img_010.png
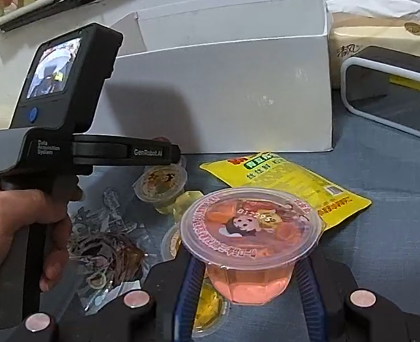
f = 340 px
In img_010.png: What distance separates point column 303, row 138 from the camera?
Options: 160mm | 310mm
310mm
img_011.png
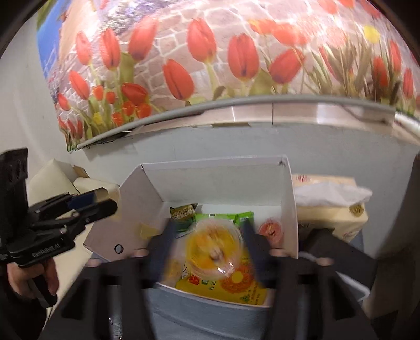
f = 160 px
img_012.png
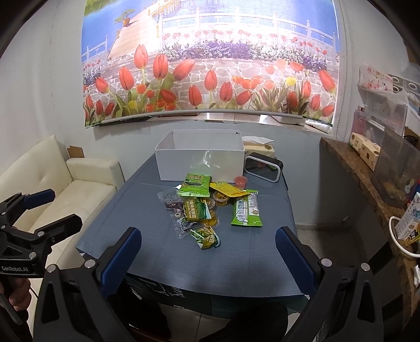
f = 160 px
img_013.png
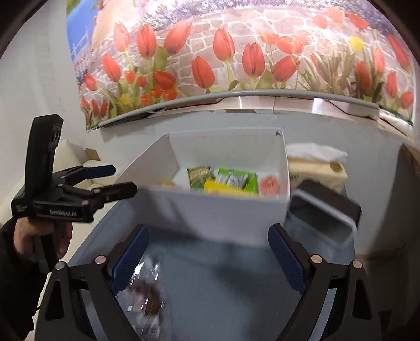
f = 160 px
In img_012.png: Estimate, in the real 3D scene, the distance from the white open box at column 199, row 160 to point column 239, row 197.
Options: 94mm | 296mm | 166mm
166mm
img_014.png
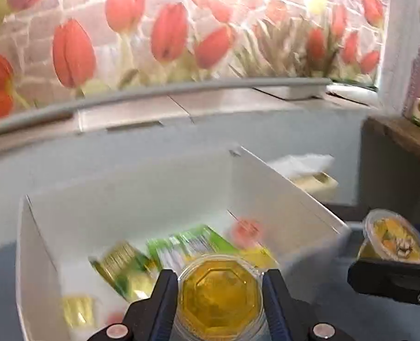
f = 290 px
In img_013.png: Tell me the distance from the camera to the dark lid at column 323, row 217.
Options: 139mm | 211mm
211mm
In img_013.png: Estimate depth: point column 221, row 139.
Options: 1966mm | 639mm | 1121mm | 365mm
365mm
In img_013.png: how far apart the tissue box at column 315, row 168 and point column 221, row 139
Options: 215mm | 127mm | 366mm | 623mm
215mm
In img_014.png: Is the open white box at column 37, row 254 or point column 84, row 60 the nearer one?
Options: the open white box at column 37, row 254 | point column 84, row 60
the open white box at column 37, row 254
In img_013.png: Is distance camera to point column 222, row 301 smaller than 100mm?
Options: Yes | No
No
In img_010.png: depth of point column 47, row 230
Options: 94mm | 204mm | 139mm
204mm
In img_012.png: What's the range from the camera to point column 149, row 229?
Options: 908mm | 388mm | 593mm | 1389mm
388mm
